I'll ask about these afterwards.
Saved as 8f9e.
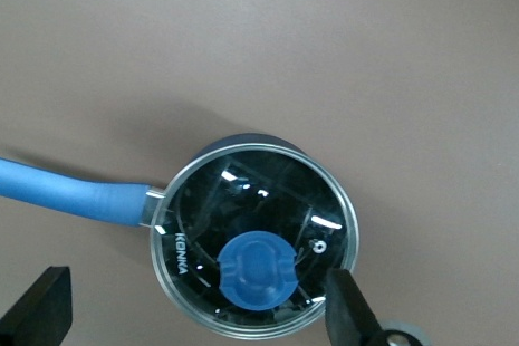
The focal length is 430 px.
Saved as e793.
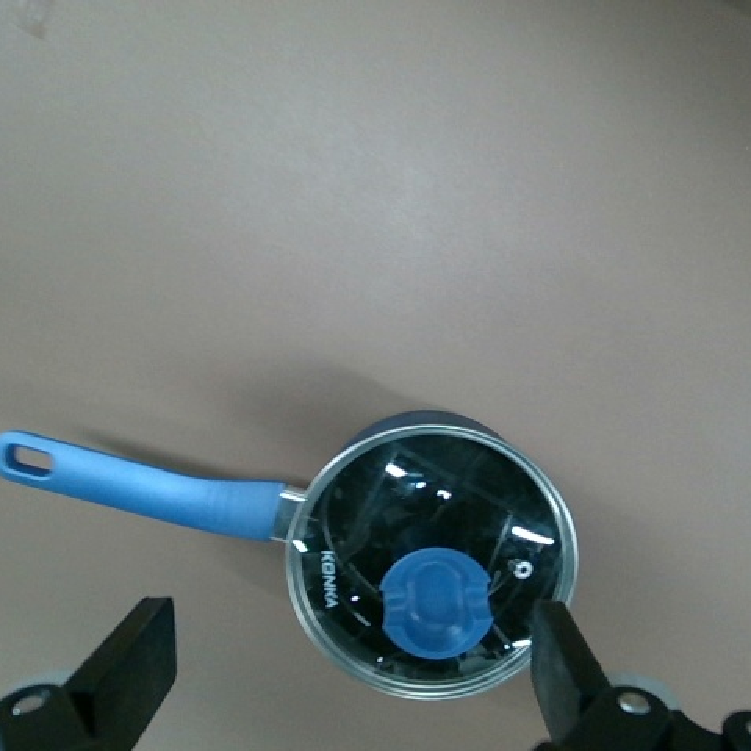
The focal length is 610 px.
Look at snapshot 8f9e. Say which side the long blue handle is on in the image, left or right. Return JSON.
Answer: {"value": "left"}
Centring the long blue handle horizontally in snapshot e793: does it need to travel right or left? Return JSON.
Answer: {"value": "right"}
